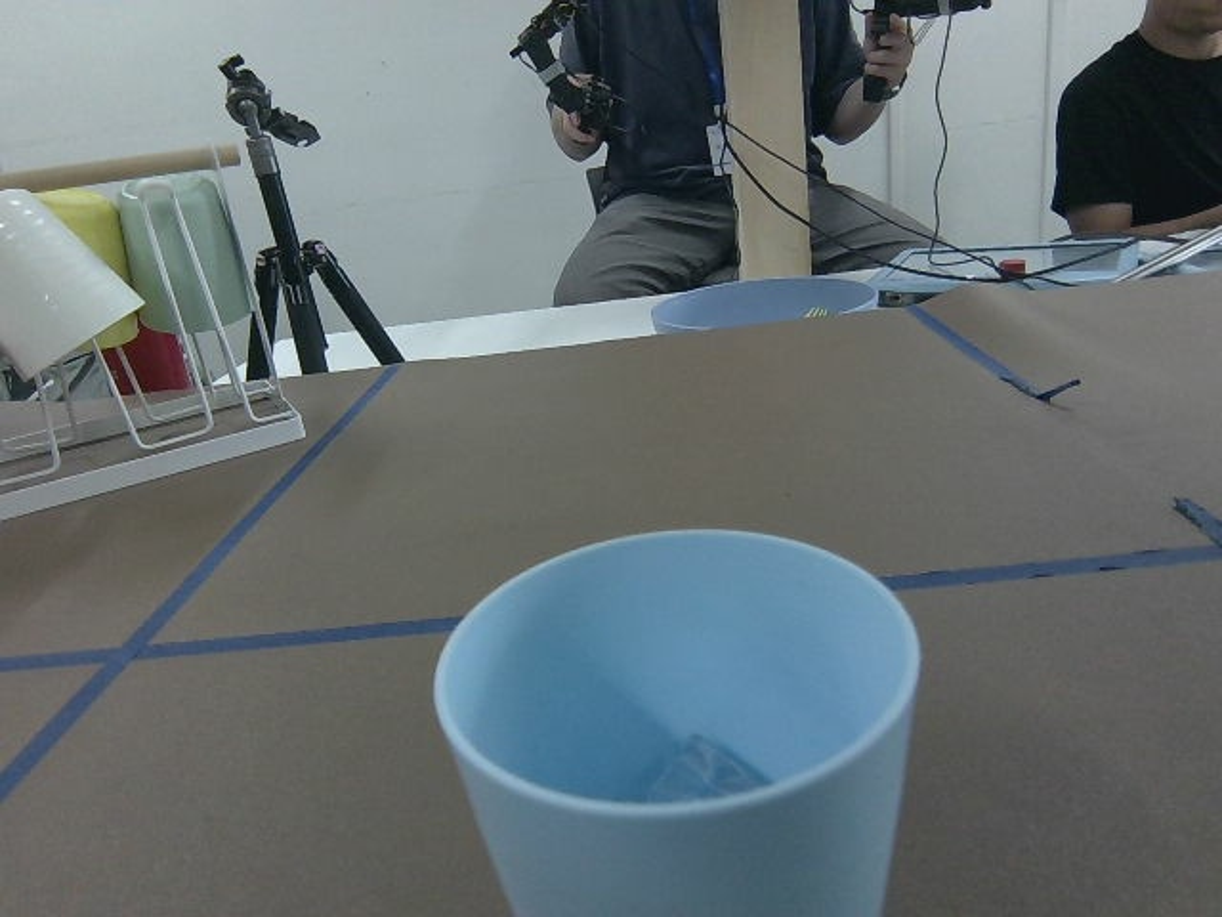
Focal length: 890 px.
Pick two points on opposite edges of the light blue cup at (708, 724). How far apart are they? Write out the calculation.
True span ≈ 6.7 cm
Edge pixels: (442, 724), (907, 724)
Apparent span = 907 - 442 = 465 px
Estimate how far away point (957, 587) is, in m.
0.31
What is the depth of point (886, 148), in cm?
241.8
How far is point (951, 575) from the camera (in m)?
0.31
